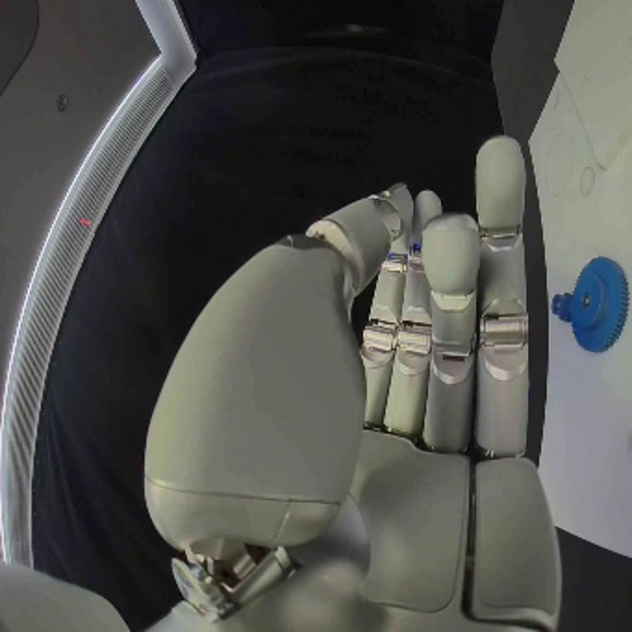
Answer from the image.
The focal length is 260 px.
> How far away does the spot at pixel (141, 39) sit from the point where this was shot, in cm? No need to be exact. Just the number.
88
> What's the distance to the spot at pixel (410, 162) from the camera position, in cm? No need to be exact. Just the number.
66
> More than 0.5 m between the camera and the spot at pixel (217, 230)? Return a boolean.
true
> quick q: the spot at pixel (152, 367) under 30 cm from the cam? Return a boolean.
false
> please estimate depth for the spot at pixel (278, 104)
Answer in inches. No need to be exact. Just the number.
33
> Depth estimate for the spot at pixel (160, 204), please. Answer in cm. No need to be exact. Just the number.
90
